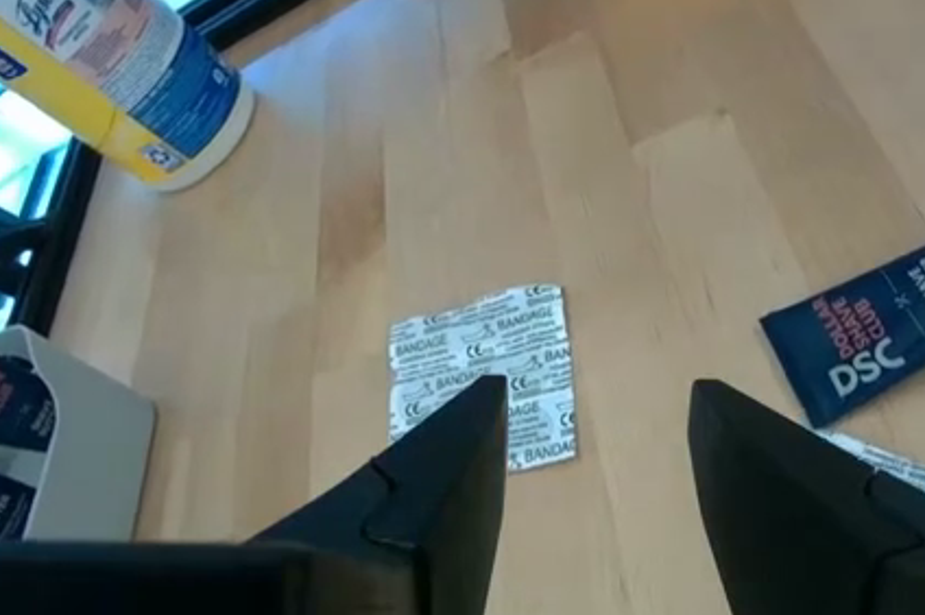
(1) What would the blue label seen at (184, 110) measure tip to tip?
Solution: Roughly 7.1 cm at its longest.
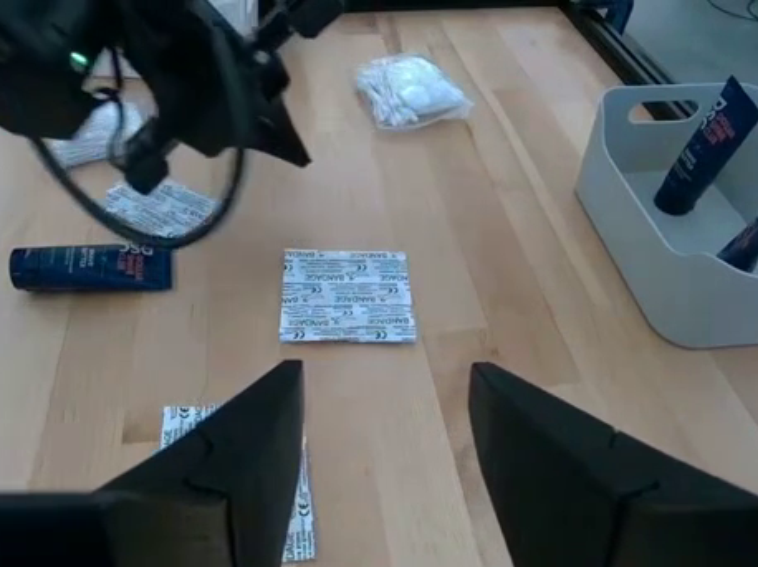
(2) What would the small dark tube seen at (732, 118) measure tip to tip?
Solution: Roughly 9.9 cm at its longest.
